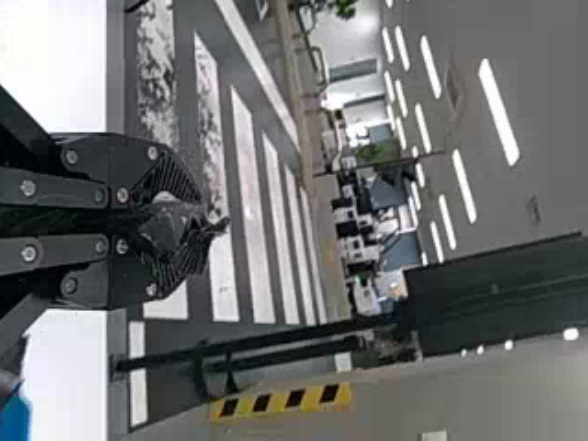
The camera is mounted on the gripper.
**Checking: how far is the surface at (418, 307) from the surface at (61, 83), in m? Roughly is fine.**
approximately 1.2 m

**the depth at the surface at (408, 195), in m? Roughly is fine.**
approximately 10.2 m

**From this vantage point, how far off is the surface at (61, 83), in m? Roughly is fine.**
approximately 0.5 m

